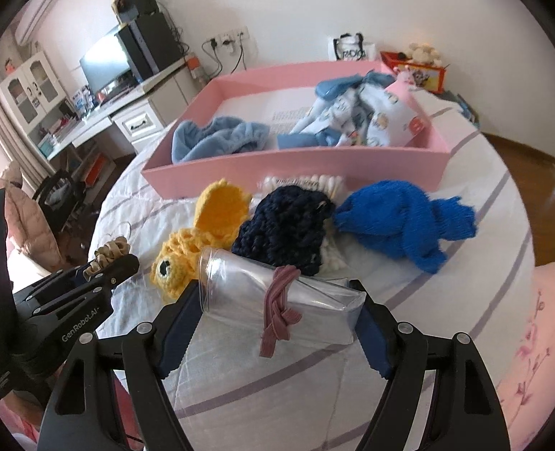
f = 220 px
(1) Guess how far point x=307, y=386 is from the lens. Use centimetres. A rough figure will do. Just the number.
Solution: 11
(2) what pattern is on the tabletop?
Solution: grey stripes on white
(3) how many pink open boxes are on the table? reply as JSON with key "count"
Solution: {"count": 1}
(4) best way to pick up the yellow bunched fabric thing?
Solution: pinch a fold and lift gently
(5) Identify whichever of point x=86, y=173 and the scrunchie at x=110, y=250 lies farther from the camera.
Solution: point x=86, y=173
